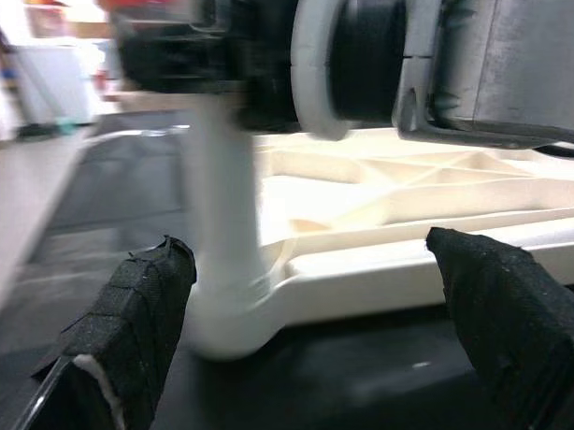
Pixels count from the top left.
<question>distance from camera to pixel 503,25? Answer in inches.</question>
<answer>3.8 in</answer>
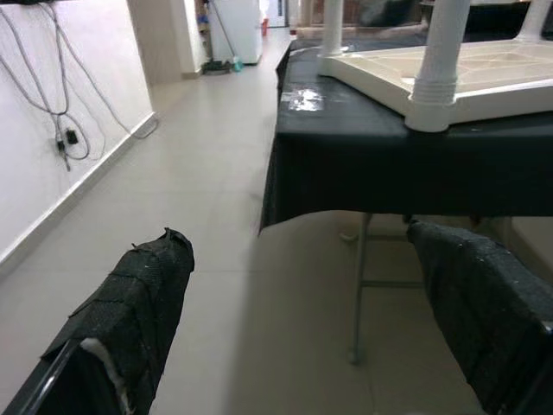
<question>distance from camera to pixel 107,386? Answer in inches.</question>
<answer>2.5 in</answer>
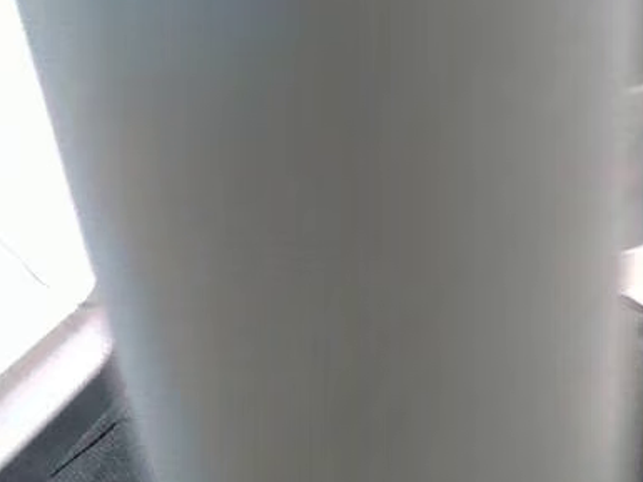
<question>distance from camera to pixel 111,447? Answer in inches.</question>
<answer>2.8 in</answer>
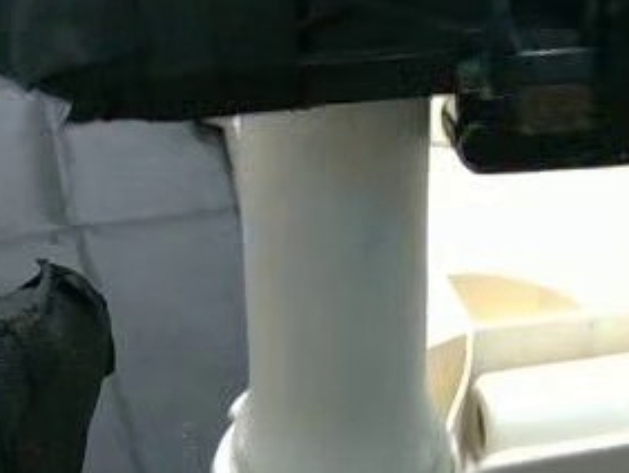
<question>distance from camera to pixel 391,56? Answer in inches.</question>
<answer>4.3 in</answer>
